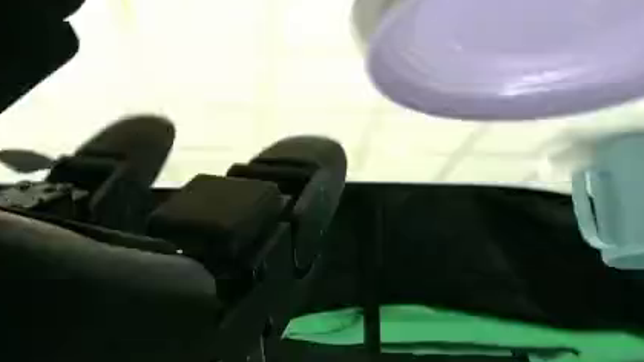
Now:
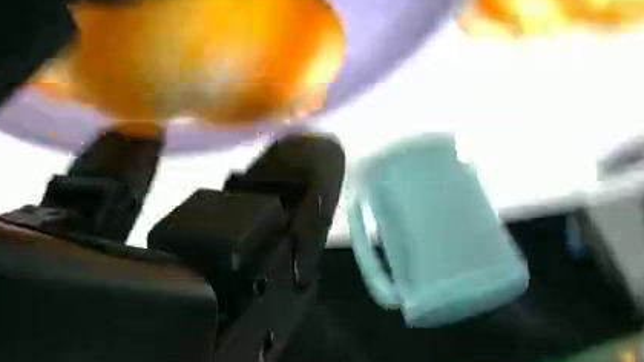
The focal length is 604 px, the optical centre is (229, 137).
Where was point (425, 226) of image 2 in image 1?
[636, 194]
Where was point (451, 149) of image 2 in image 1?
out of view
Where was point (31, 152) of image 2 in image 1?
[359, 93]
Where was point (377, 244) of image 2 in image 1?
[588, 200]
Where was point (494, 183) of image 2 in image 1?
out of view
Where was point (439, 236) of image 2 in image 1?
out of view
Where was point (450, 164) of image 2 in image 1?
out of view
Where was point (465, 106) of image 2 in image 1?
out of view
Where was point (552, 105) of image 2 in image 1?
out of view
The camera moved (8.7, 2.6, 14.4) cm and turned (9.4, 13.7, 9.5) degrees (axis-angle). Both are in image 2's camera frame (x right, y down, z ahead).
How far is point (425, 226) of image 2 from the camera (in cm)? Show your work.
In image 1: (636, 194)
Lens distortion: too large to triangulate
Depth ≈ 36.6 cm
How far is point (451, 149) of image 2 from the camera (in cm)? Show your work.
In image 1: out of view, so can't triangulate
Depth ≈ 39.4 cm
